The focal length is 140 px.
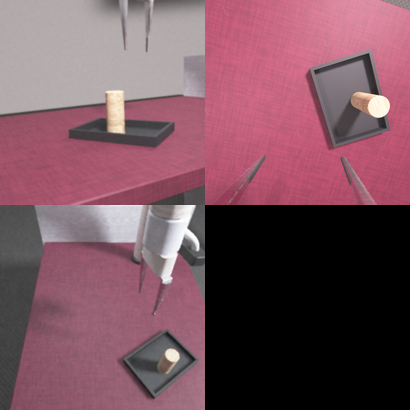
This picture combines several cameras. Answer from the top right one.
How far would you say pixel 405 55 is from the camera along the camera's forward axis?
0.296 m

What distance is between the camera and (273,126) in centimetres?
31.8

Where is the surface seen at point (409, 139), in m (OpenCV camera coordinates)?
(0.249, 0.090, 0.324)

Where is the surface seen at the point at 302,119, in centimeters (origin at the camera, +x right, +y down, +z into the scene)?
(-1.1, 3.9, 31.6)

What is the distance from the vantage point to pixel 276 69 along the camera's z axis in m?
0.300

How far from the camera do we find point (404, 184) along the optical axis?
34.1 cm

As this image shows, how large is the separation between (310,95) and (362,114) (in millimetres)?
126

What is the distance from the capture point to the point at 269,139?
32.3cm

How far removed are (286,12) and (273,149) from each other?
30.4 cm

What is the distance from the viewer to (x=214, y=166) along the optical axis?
0.332m

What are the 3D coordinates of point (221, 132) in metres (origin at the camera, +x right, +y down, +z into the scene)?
(-0.197, 0.069, 0.320)

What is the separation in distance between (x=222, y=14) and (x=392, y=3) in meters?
0.990

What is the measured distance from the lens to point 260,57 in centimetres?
29.6

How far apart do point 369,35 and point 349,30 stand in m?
0.045

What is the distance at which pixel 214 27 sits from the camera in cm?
28.8

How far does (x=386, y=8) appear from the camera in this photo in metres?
0.283

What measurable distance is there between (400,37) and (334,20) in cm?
15.0
